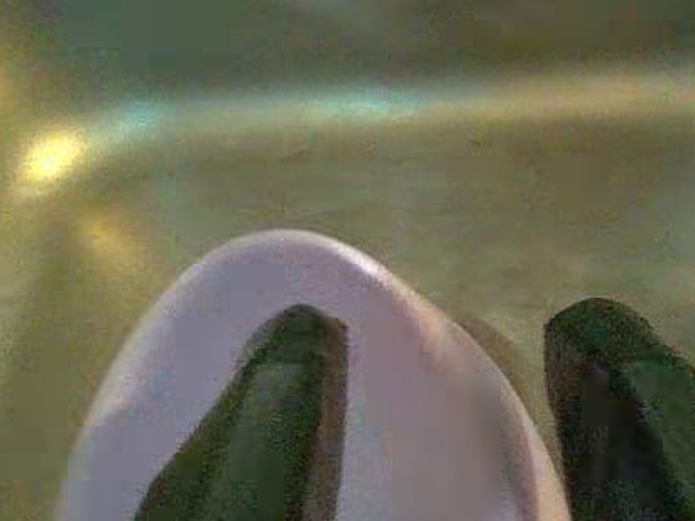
distance from camera to point 403,239, in inches? Leave out the unit.
Answer:
10.3
distance from camera to point 339,400, in inches? Leave out the unit.
Answer:
3.4
distance from camera to point 125,171, in inches? Leave out the unit.
Answer:
11.0
distance from camera to point 408,109, in inches? Leave out the unit.
Answer:
10.8
distance from camera to point 626,48, in inches? Leave out the unit.
Answer:
9.9
distance from camera to point 685,318, in inches? Leave out the unit.
Answer:
9.3
Based on this photo, what's the distance between point 597,126 and point 685,318, in inches? Leave out the unit.
Answer:
3.3
Find the real distance, not the image one, between point 339,400 and point 626,48. Measure in inches. Leave out the unit.
Answer:
8.6
